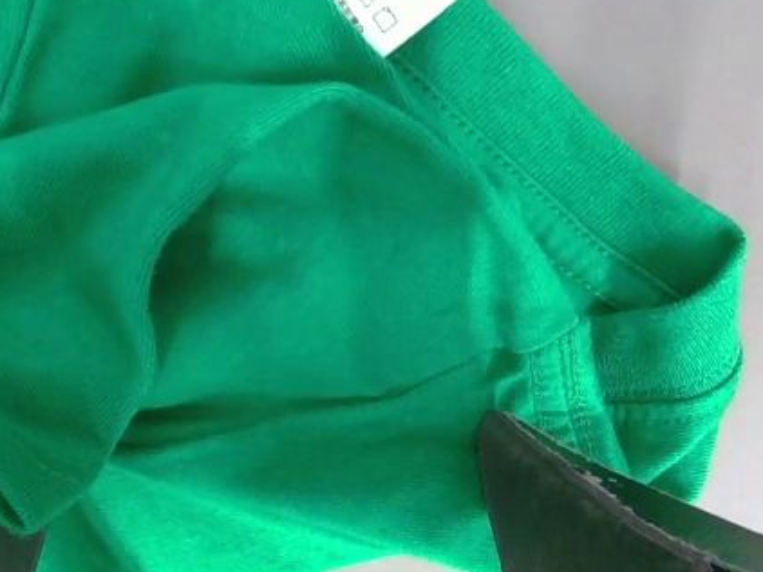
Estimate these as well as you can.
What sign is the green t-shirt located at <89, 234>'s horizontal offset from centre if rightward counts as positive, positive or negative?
negative
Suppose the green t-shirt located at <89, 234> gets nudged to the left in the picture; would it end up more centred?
no
